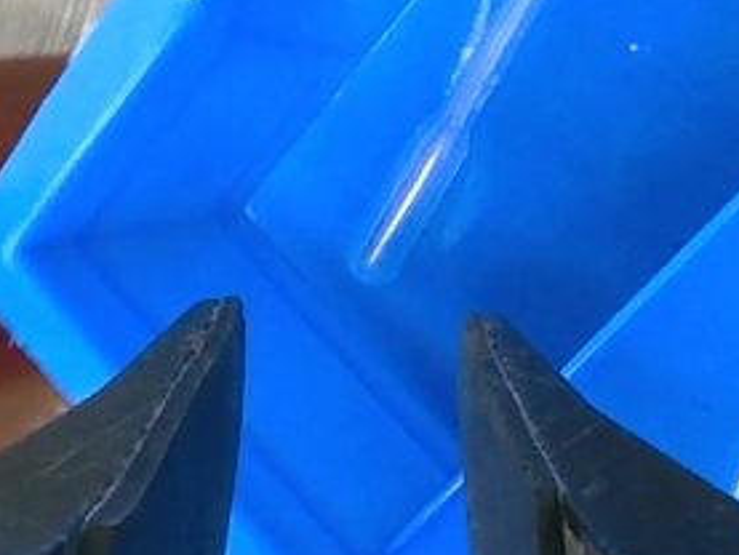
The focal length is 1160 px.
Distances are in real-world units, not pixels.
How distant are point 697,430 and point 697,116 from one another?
0.211 ft

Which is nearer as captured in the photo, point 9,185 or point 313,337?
point 9,185

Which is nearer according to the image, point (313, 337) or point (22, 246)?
point (22, 246)

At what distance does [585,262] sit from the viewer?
24.2cm

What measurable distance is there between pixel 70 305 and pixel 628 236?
11.2cm

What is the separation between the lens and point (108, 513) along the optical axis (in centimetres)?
8.2

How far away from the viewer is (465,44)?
0.246m

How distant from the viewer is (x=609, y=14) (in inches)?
9.13

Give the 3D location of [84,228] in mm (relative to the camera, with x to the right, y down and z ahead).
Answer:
(-53, -9, 215)

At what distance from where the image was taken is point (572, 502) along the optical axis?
0.276 feet

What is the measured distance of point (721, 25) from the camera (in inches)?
8.80

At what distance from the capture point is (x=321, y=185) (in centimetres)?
26.2

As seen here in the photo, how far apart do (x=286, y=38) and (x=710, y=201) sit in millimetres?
90

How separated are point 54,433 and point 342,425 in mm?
135

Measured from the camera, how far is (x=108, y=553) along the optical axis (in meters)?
0.075

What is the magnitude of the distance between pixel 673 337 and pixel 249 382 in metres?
0.087

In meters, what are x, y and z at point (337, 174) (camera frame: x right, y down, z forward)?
(-0.007, -0.024, 0.261)

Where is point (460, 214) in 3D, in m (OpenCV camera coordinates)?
(0.020, -0.014, 0.252)

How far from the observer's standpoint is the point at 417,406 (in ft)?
0.851

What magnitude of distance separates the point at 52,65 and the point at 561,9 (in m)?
0.121
